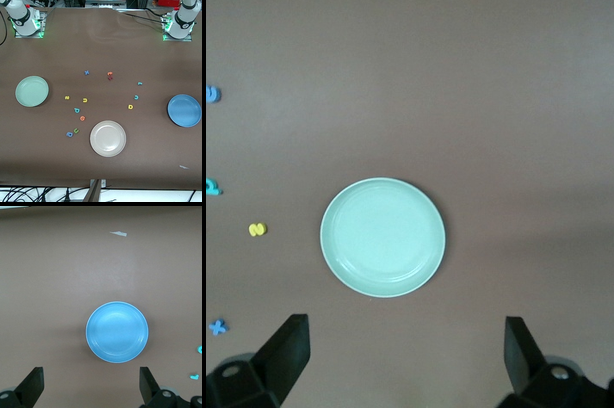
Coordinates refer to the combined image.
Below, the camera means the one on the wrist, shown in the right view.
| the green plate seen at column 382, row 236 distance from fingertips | 39 cm. |
